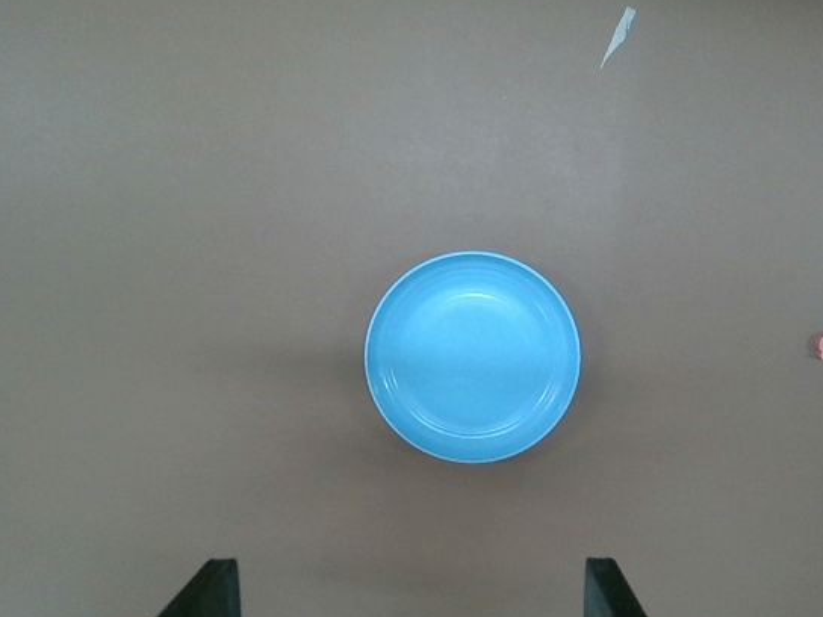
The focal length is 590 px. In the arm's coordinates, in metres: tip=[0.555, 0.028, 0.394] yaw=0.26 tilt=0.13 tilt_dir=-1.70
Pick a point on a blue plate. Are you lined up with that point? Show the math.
Blue plate: pixel (471, 339)
Spot straight below the gripper: (460, 329)
Offset right in the picture ≈ 0.011 m
Offset up in the picture ≈ -0.009 m
Picture right, in the arm's axes = (cos(yaw), sin(yaw)) = (cos(0.26), sin(0.26)) = (0.966, 0.257)
Picture up, in the arm's axes = (-sin(yaw), cos(yaw)) = (-0.257, 0.966)
Move = offset right · picture right + offset up · picture up = 0.011 · (0.966, 0.257) + (-0.009) · (-0.257, 0.966) = (0.013, -0.006) m
Goal = tip + move = (0.555, 0.028) + (0.013, -0.006) = (0.568, 0.022) m
Distance to move = √(0.013² + (-0.006)²) = 0.014 m
Lined up (within 0.02 m)? 0.014 < 0.02, so yes
